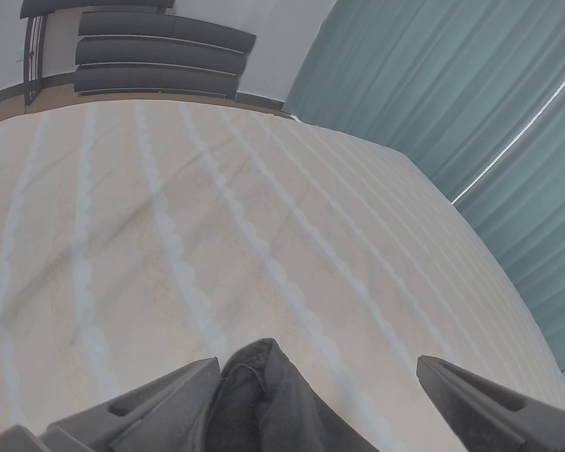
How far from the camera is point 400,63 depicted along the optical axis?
1.098m

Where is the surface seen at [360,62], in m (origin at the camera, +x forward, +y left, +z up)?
(1.324, -0.517, 1.210)

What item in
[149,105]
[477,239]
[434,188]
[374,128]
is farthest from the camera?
[374,128]

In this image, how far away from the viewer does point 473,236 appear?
635 mm

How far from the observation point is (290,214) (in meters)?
0.265

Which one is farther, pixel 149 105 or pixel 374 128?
pixel 374 128

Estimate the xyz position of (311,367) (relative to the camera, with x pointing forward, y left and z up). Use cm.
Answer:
(14.6, -2.0, -11.0)

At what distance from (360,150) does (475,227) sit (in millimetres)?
909

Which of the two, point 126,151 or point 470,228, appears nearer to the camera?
point 126,151

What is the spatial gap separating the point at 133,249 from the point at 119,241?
0.016 metres

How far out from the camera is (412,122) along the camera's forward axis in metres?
1.128

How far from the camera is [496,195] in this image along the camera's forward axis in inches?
31.44

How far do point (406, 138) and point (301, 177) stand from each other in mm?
1211

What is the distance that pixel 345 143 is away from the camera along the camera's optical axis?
587 mm

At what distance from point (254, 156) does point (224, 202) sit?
0.413 feet

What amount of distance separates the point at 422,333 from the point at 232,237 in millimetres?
248

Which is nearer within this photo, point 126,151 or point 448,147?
point 126,151

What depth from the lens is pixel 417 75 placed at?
3.379 feet

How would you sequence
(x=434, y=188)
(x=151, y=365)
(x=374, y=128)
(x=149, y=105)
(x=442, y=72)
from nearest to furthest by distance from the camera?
(x=151, y=365) < (x=149, y=105) < (x=434, y=188) < (x=442, y=72) < (x=374, y=128)

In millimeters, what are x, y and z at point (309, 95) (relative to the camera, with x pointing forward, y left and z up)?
(1770, -206, 1157)

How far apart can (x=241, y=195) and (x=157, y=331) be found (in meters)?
0.171

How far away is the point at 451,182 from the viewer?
3.268ft

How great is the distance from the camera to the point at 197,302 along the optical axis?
0.153m
